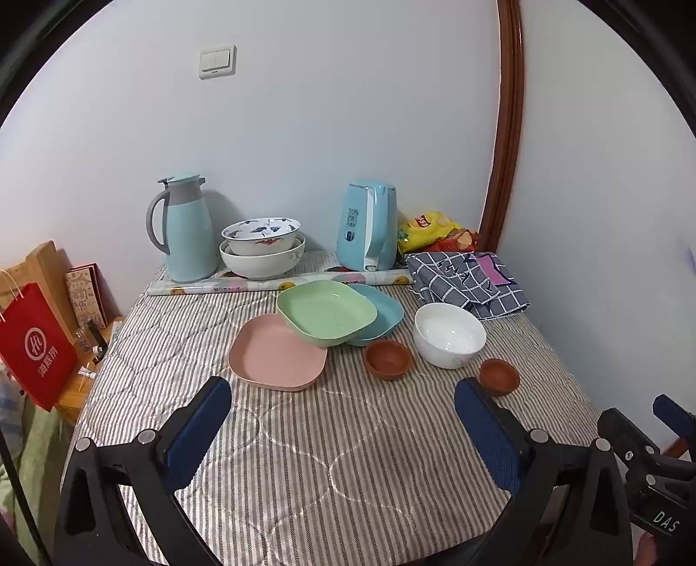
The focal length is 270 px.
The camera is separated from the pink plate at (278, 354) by 39.5 centimetres.
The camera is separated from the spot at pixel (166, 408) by 29.3 centimetres.
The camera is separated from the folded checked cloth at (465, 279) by 55.1 centimetres.
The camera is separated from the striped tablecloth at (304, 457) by 27.1 centimetres.
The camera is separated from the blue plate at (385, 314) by 48.9 centimetres.
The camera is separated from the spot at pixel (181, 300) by 49.0 centimetres.
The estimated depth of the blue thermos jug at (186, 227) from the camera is 48.3 centimetres.
